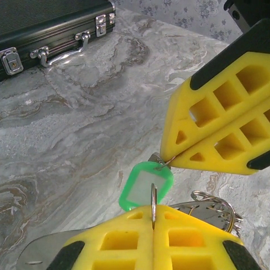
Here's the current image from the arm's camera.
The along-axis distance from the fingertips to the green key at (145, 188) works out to 1.9 centimetres.
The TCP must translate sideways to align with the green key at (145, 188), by 0.3 centimetres left.
